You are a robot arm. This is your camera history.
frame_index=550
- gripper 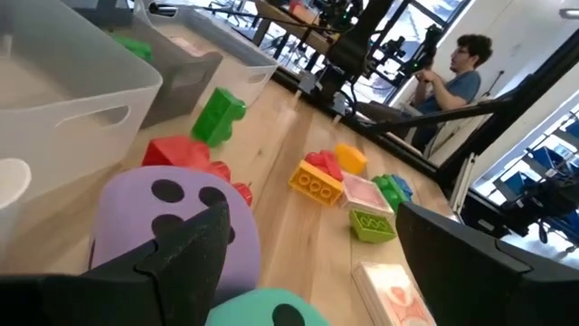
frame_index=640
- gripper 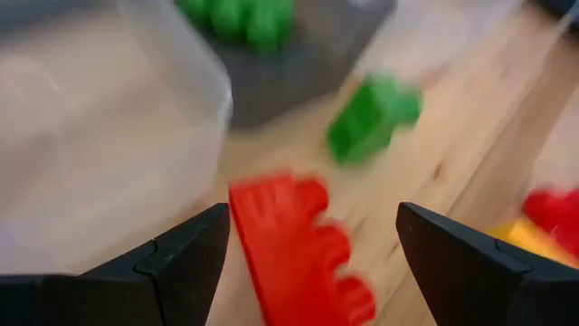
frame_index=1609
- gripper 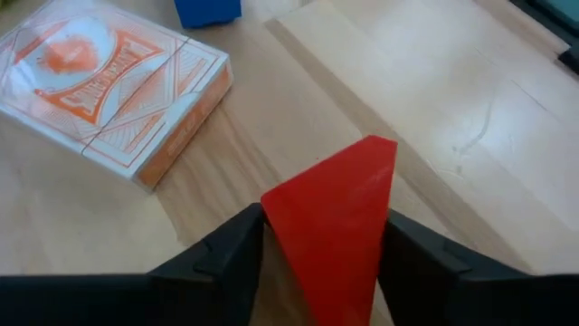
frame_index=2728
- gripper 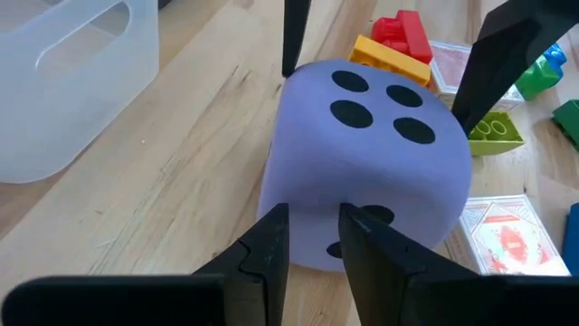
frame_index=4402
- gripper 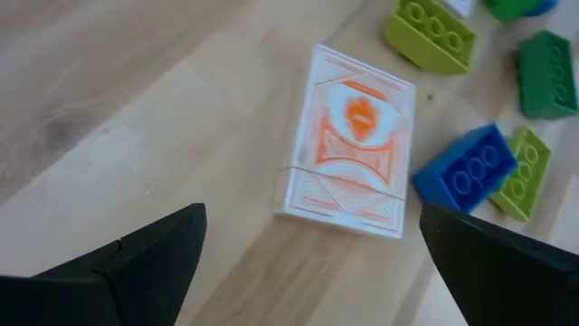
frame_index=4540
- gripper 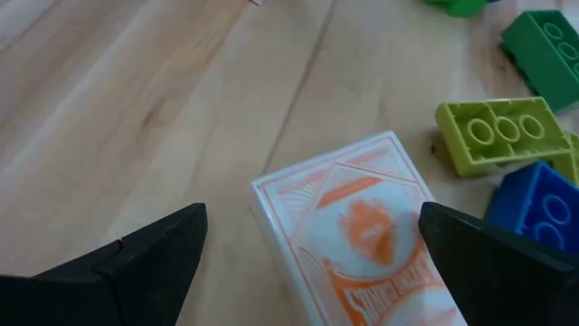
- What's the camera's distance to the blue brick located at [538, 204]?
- 12.5 cm
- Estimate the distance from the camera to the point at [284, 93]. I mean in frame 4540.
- 14.5 cm
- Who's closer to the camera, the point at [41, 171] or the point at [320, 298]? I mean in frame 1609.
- the point at [320, 298]
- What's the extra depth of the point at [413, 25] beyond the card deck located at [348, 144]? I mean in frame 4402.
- 3.2 cm
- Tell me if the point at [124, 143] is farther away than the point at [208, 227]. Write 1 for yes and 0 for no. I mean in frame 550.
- 1
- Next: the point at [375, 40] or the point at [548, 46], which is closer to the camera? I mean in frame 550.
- the point at [375, 40]
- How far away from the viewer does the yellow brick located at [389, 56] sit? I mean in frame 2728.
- 22.9 cm
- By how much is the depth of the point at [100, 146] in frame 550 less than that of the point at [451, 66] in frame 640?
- 6.8 cm
